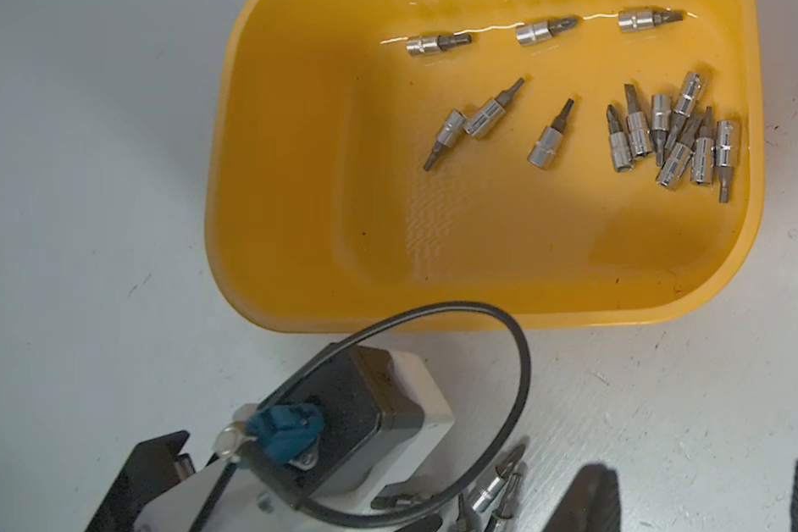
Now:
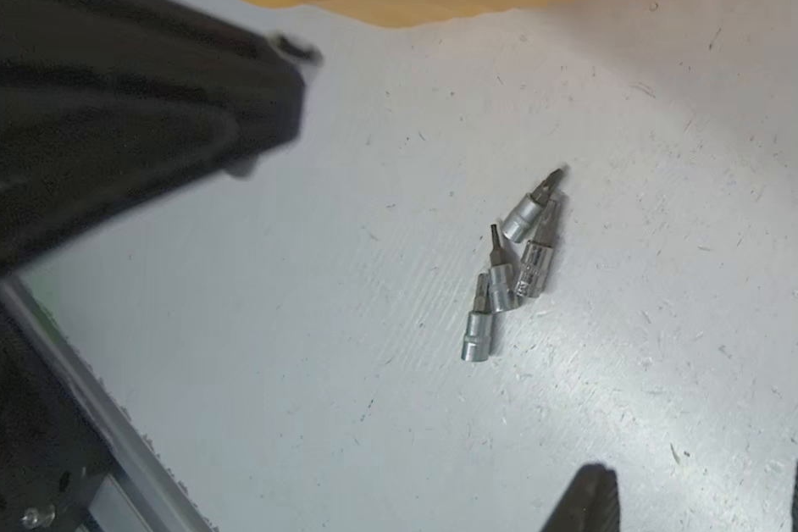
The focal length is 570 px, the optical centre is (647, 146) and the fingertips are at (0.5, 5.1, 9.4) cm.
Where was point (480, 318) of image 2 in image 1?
out of view
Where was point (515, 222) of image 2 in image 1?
[480, 495]
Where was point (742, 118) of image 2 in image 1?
[679, 411]
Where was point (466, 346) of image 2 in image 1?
out of view
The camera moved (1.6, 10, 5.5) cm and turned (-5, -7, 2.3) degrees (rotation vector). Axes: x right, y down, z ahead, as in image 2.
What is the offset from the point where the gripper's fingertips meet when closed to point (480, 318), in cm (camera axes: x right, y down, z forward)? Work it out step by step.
In image 1: out of view, so can't triangulate
Depth by eye ≈ 22.6 cm
Right of the camera ≈ -6.6 cm
Down from the camera ≈ 6.3 cm
Offset = (right, down, depth) − fingertips = (-6.6, 6.3, 22.6) − (0.5, 5.1, 9.4) = (-7.1, 1.2, 13.2) cm
Is that point where the fingertips would close? no
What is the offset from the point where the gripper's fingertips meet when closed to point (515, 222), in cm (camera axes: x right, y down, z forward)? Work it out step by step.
In image 1: (480, 495)
Lens distortion: small, but non-square pixels can throw off triangulation
Depth by eye ≈ 22.4 cm
Right of the camera ≈ -5.2 cm
Down from the camera ≈ 2.8 cm
Offset = (right, down, depth) − fingertips = (-5.2, 2.8, 22.4) − (0.5, 5.1, 9.4) = (-5.7, -2.3, 13.0) cm
Is that point where the fingertips would close? no
